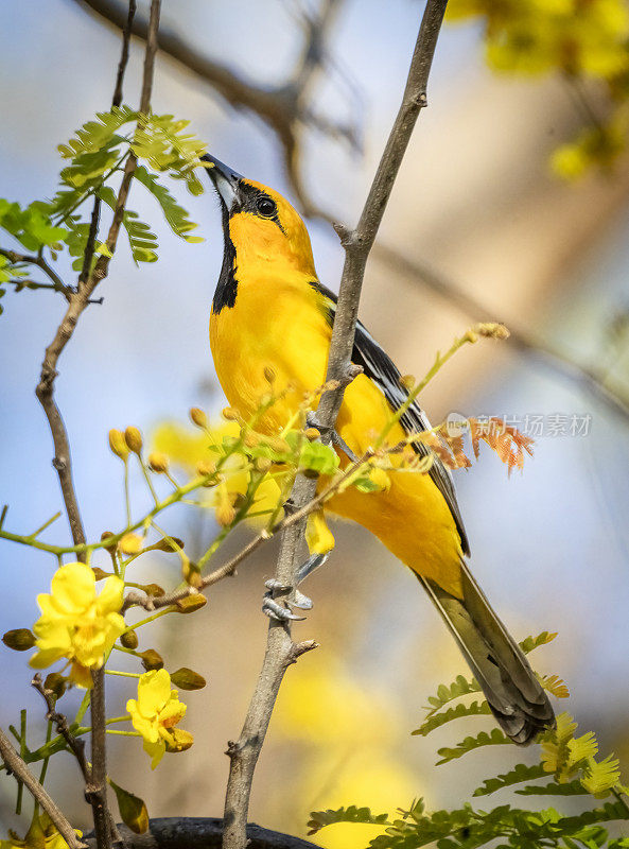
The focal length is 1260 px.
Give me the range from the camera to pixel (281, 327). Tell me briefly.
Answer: The z-distance from the camera to pixel (281, 327) is 14.0 in.
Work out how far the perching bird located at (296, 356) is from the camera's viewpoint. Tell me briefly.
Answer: The perching bird located at (296, 356) is at a depth of 13.8 in.
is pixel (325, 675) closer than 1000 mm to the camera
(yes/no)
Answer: Yes
